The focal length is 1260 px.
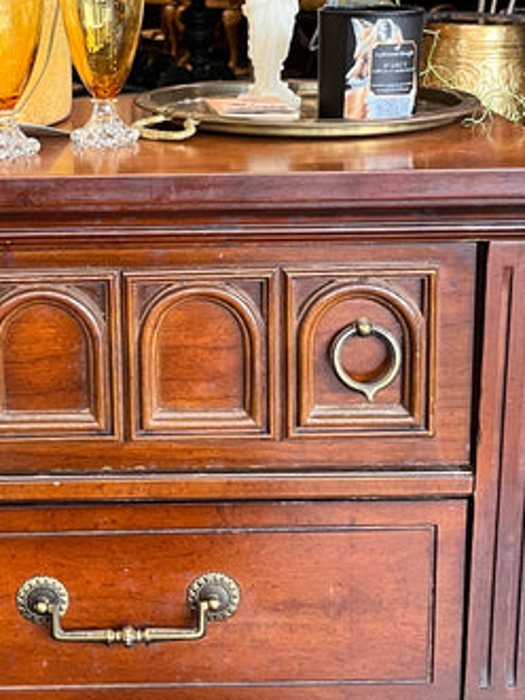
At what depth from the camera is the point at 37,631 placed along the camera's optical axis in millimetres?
1080

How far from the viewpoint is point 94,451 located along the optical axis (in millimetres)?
1029

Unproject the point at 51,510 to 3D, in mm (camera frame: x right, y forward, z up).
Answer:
(-174, 1045, -132)

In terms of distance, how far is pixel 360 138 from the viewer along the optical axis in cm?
109

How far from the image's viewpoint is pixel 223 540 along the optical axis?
1069mm

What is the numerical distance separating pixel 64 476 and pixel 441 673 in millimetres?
361

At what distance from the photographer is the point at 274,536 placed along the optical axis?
107 cm

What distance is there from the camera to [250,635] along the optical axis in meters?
1.10

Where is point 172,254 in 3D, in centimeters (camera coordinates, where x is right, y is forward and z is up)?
(-7, 99, 7)

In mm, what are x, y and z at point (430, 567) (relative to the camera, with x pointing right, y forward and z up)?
(137, 1090, -178)

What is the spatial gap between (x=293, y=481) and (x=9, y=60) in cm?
42

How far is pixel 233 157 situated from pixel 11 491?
33 cm

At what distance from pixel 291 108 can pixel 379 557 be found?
0.41 m

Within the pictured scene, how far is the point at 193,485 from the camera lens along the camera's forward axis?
1.04m

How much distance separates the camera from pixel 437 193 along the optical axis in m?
0.96

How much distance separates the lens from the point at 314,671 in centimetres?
111

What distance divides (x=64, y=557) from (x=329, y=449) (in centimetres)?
24

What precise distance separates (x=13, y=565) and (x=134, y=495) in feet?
0.40
